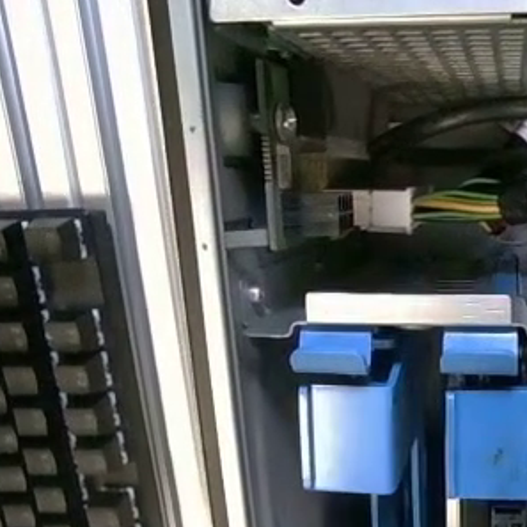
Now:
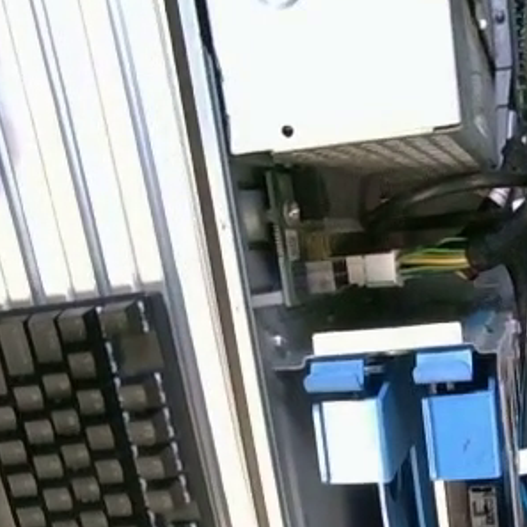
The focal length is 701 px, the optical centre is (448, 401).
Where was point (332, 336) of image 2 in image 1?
[332, 297]
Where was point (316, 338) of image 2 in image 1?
[310, 298]
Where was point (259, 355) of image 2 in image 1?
[230, 308]
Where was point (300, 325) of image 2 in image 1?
[282, 273]
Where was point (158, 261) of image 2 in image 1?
[103, 171]
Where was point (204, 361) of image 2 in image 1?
[154, 298]
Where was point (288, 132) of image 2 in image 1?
out of view
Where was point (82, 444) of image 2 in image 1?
out of view
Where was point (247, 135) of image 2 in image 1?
out of view
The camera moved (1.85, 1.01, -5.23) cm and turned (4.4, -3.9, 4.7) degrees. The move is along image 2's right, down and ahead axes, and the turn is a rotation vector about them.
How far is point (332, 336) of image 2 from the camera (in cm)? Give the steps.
Same point in image 1: (332, 297)
Lens distortion: small
Without the rotation = (332, 297) rotated by (-4.4, 3.9, -4.7) degrees = (375, 360)
Parallax in x = 375 - 332 = 43 px
Pixels from centre = 375 - 448 = -73 px
Depth = (focal length · move right - pixels from centre · move ahead) / parallax = (701 · 1.85 - (-73) · (-5.23)) / 43 = (1296.85 - 381.79) / 43 = 915.06 / 43 = 21.3 cm
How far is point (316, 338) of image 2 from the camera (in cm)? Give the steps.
Same point in image 1: (310, 298)
Lens distortion: small
Without the rotation = (310, 298) rotated by (-4.4, 3.9, -4.7) degrees = (354, 363)
Parallax in x = 354 - 316 = 38 px
Pixels from centre = 354 - 448 = -94 px
Depth = (focal length · move right - pixels from centre · move ahead) / parallax = (701 · 1.85 - (-94) · (-5.23)) / 38 = (1296.85 - 491.62) / 38 = 805.23 / 38 = 21.2 cm
